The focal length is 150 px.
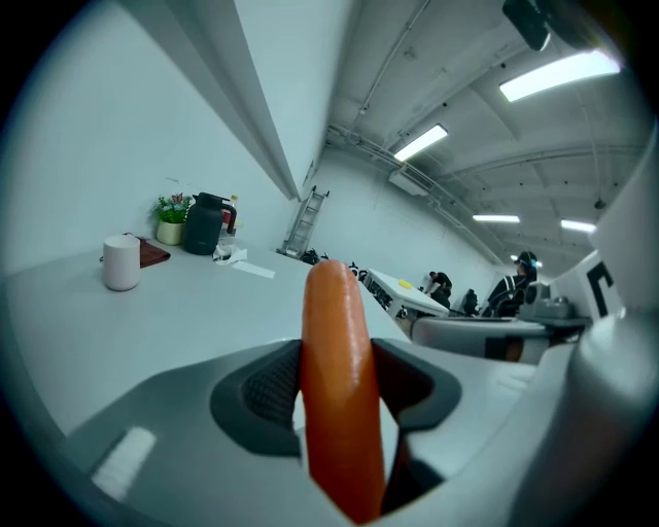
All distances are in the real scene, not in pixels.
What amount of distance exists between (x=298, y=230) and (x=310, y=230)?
0.912 feet

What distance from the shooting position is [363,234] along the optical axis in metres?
3.623

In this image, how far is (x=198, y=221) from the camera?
0.421 metres

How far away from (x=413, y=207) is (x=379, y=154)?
1654mm

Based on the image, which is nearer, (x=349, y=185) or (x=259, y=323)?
(x=259, y=323)

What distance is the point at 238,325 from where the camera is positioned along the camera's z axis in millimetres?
266

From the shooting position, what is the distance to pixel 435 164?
8.786 feet

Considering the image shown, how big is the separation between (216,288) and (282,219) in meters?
2.435

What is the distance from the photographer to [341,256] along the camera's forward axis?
362.3 centimetres

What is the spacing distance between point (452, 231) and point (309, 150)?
4586 millimetres

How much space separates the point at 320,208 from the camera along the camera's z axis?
3360 millimetres

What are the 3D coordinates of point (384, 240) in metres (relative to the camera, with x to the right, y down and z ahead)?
(1.316, -0.589, 3.722)

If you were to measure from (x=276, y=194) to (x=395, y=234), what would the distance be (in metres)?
3.042

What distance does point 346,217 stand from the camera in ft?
11.501

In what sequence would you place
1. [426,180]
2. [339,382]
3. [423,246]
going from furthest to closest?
[423,246]
[426,180]
[339,382]

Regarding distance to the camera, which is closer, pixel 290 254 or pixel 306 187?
pixel 290 254

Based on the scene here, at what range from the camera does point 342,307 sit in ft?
0.318

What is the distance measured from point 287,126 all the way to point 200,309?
4.084 feet

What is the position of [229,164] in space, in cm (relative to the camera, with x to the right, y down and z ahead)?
(-57.6, -56.3, 69.2)

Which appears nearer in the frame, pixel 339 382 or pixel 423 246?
pixel 339 382

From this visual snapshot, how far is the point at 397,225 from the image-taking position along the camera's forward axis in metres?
3.719

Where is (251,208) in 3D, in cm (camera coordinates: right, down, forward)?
(-70.8, -49.5, 124.8)

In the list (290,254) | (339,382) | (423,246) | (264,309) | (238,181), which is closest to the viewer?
(339,382)
